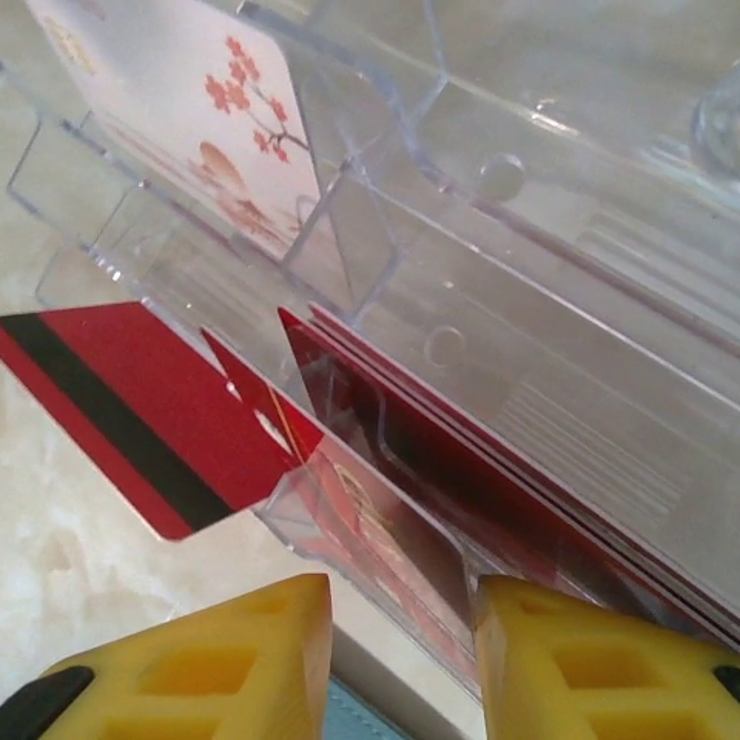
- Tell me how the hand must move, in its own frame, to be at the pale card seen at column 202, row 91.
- Move 0.031 metres left, 0.072 metres up and 0.035 metres forward.
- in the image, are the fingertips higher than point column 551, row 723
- Yes.
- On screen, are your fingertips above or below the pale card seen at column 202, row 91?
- The fingertips appear below the pale card seen at column 202, row 91 in the camera image.
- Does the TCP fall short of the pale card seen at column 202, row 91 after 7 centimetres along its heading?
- no
